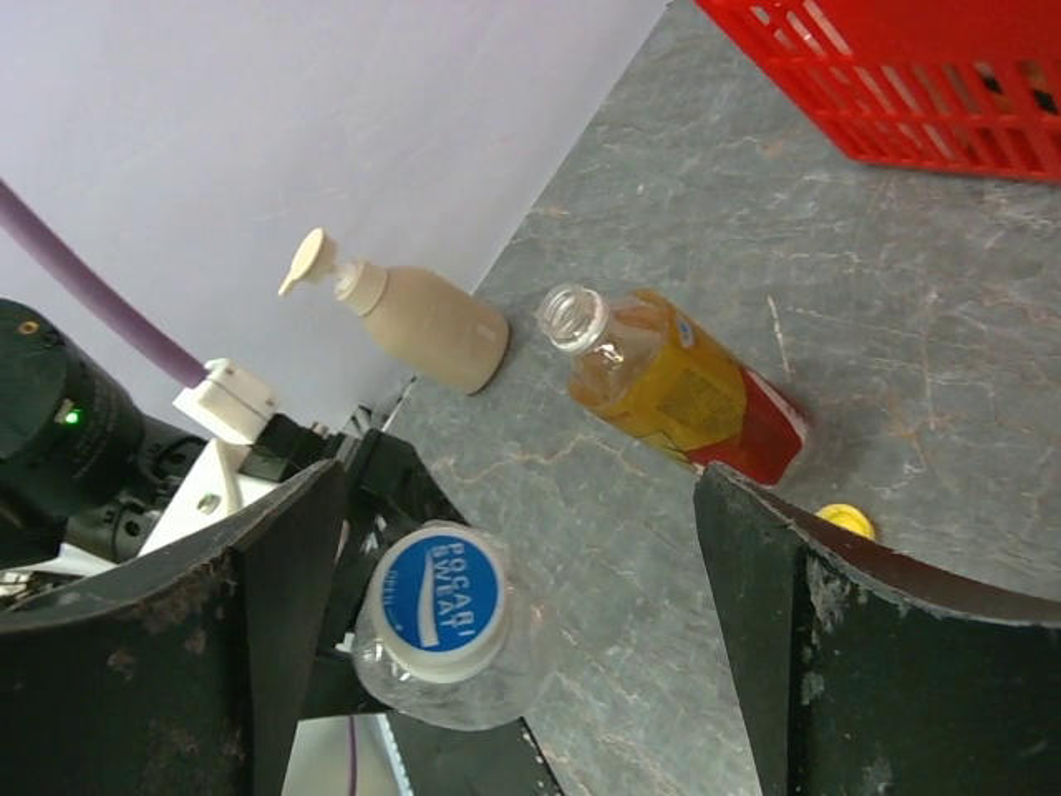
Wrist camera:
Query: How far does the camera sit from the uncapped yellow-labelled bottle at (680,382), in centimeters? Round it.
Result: 31
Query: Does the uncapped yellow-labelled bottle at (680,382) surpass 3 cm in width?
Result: Yes
